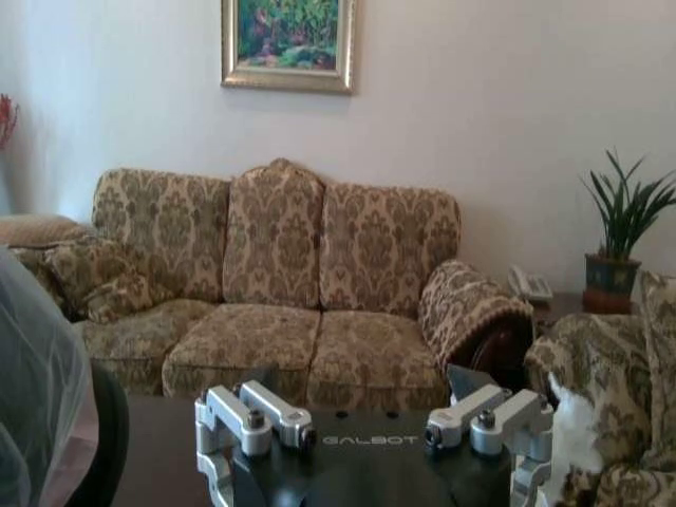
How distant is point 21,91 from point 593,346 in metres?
3.135

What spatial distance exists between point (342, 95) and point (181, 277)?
1.233 m

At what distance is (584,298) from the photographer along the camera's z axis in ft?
6.702

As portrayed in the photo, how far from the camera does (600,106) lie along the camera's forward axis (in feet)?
6.844

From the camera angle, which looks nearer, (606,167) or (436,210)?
(436,210)

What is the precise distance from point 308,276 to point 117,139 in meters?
1.420

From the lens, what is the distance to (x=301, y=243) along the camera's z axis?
74.49 inches

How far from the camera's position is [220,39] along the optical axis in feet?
6.775

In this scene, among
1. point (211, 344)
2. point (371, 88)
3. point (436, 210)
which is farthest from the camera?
point (371, 88)

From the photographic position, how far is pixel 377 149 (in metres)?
2.140

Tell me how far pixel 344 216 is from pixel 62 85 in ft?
6.194

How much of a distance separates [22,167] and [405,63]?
2.478 meters

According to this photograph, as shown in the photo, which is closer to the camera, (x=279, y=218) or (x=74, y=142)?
(x=279, y=218)

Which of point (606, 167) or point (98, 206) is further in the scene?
point (606, 167)

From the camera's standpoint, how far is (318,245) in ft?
6.232

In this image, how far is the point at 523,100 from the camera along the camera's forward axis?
209.0cm

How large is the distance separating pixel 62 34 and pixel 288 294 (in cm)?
186.0

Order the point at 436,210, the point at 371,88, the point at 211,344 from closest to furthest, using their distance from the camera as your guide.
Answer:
the point at 211,344 < the point at 436,210 < the point at 371,88

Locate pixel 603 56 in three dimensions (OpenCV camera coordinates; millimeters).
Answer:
(1575, -909, 2054)

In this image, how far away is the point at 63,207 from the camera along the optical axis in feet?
7.288

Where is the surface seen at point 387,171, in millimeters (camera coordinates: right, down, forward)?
(285, -407, 2151)

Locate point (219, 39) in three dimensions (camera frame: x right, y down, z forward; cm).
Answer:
(-74.3, -99.8, 208.2)

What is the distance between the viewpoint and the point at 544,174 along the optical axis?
2.132 m
